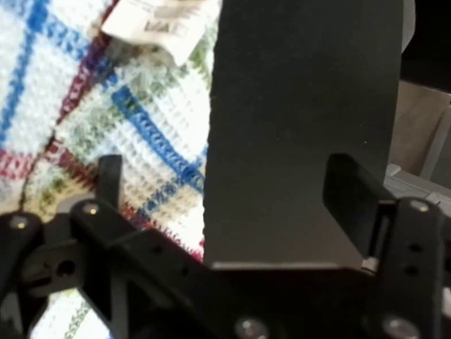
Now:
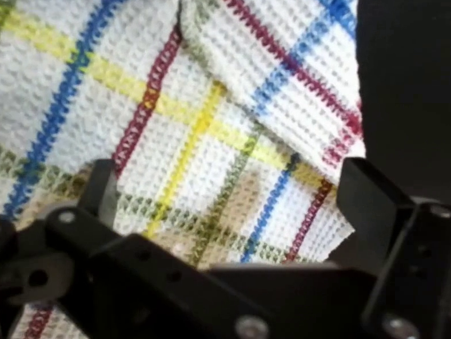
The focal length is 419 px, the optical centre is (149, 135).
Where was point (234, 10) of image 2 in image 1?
[85, 185]
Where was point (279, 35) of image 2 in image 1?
[132, 196]
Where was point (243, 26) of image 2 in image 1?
hidden
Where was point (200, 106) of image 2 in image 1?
hidden
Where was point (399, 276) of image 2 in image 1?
on the gripper
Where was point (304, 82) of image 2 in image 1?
hidden
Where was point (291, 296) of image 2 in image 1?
on the gripper
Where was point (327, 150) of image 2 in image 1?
hidden
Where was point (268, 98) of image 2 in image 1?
hidden
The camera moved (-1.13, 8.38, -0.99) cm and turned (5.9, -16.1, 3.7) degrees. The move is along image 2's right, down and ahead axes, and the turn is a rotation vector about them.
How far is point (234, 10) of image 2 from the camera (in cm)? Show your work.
In image 1: (85, 185)
Lens distortion: small
Without the rotation = (85, 185) rotated by (-5.9, 16.1, -3.7) degrees = (208, 230)
Shift in y = 230 - 10 = 220 px
Pixels from centre = 230 - 135 = 95 px
Depth = (focal length * move down - pixels from centre * move ahead) / shift = (419 * 8.38 - 95 * (-0.99)) / 220 = (3511.22 - (-94.05)) / 220 = 3605.27 / 220 = 16.4 cm
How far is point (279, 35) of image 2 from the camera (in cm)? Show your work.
In image 1: (132, 196)
Lens distortion: small
Without the rotation = (132, 196) rotated by (-5.9, 16.1, -3.7) degrees = (258, 241)
Shift in y = 241 - 35 = 206 px
Pixels from centre = 241 - 135 = 106 px
Depth = (focal length * move down - pixels from centre * move ahead) / shift = (419 * 8.38 - 106 * (-0.99)) / 206 = (3511.22 - (-104.94)) / 206 = 3616.16 / 206 = 17.6 cm
